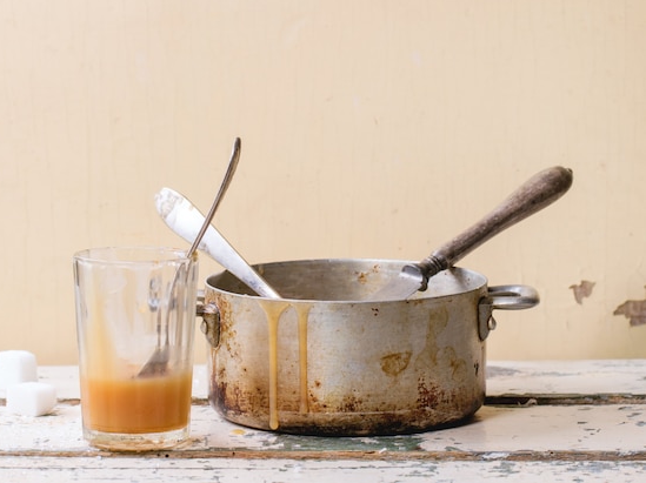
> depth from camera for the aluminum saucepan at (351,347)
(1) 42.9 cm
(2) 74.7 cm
(2)
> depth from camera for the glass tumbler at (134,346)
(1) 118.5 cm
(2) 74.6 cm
(2)
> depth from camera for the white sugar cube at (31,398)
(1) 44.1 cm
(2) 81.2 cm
(2)
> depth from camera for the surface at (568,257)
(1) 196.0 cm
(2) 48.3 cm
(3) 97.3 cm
(3)
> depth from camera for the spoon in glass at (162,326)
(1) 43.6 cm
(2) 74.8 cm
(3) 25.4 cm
(2)
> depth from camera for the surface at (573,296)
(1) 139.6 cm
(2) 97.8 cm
(2)
